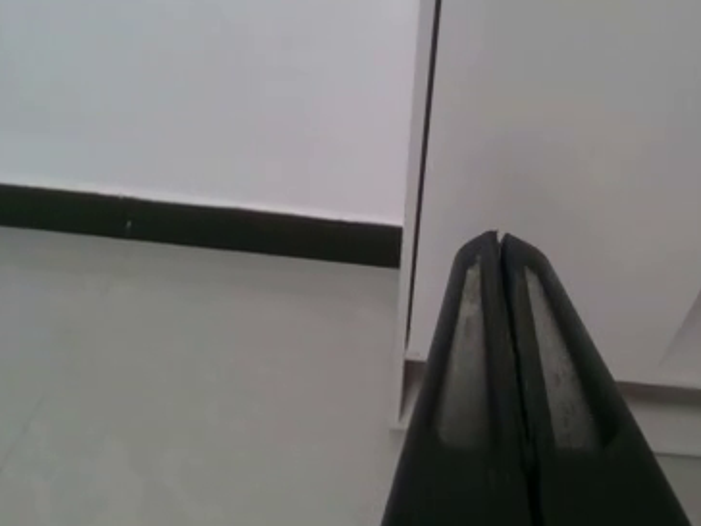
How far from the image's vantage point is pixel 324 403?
61.2cm

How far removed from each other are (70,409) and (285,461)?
0.208 m

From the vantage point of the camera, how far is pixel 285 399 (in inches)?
24.29

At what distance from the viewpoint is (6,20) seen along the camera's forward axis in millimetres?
623

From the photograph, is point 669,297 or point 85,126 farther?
point 85,126

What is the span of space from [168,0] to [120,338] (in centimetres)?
32.6

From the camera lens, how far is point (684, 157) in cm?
35.3

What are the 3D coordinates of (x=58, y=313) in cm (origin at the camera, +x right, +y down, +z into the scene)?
(-29.5, 5.2, 69.3)

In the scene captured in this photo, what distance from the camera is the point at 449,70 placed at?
342 millimetres

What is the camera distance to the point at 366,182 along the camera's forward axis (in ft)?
2.197

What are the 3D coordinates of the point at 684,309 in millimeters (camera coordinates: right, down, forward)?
(248, 34, 434)

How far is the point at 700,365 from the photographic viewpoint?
49.6cm

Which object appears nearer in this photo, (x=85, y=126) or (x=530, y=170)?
(x=530, y=170)

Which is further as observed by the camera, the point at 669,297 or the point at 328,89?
the point at 328,89

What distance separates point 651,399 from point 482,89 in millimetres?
418

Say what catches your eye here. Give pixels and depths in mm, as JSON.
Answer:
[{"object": "floor tiles", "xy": [124, 430], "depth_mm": 601}]

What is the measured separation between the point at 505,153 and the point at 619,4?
10.3cm

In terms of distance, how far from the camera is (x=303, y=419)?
1.975ft
